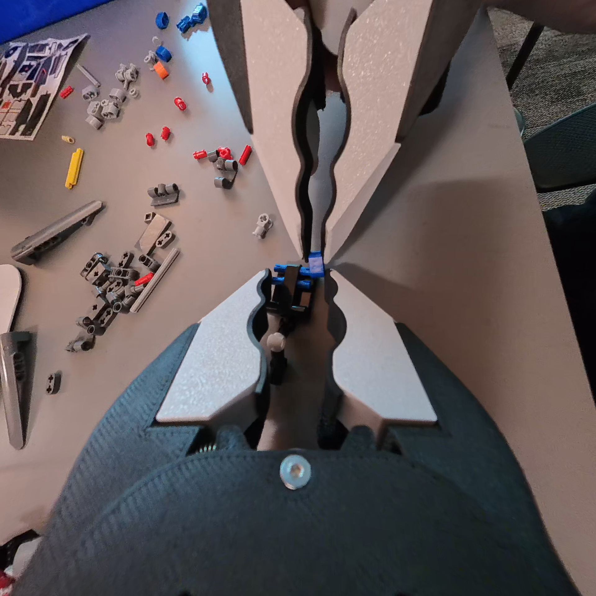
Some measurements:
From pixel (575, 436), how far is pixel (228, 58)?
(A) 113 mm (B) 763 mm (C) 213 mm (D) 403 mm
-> (C) 213 mm
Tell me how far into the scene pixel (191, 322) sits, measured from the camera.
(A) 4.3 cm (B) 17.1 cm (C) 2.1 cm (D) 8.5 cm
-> (B) 17.1 cm
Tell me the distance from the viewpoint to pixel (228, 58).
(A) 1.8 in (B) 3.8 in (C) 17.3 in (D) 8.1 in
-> (B) 3.8 in
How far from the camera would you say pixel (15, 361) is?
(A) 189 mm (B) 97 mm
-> (A) 189 mm
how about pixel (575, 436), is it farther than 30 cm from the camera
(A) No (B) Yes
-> (A) No
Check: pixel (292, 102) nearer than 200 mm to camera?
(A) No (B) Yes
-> (B) Yes
